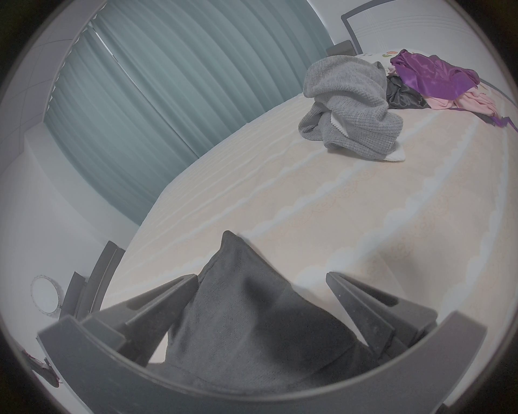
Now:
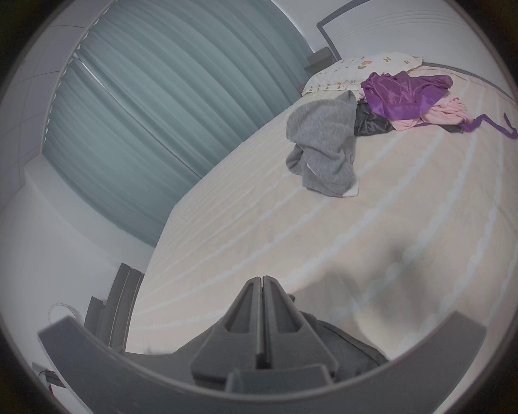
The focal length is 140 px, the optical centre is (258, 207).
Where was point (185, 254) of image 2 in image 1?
[161, 233]
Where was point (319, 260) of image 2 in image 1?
[359, 251]
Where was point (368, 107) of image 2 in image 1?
[399, 80]
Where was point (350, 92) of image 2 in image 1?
[378, 65]
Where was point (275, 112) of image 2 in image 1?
[286, 98]
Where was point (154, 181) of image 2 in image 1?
[151, 158]
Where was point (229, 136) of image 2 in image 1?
[235, 118]
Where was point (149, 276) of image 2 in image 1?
[128, 254]
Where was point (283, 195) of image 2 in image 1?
[293, 161]
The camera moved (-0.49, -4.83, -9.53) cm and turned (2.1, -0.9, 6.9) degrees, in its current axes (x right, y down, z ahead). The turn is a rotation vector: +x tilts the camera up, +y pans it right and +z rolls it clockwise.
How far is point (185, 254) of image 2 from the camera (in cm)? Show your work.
Same point in image 1: (161, 233)
Lens distortion: too large to triangulate
Estimated depth ≈ 45.6 cm
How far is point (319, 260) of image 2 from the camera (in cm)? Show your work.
Same point in image 1: (359, 251)
Lens distortion: too large to triangulate
Estimated depth ≈ 18.3 cm
